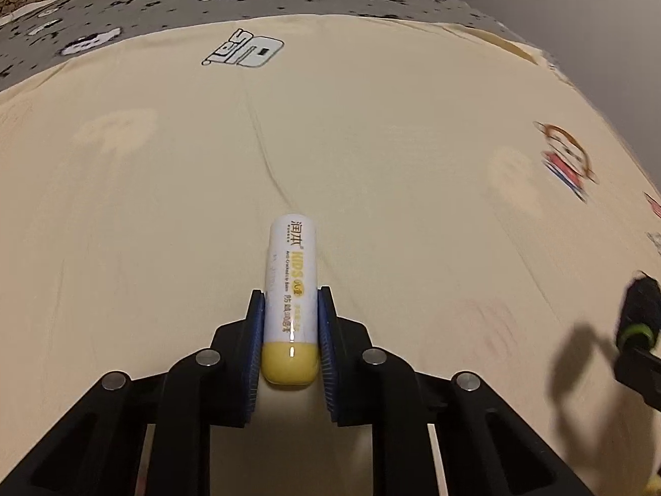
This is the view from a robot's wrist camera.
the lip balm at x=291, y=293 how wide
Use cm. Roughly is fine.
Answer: Close to 2 centimeters.
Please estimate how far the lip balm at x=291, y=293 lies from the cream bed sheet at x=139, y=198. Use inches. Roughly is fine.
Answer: It's about 4 inches.
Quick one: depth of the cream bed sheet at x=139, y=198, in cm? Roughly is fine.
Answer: Approximately 16 centimeters.
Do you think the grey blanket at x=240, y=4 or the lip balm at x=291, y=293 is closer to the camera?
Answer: The lip balm is the nearer one.
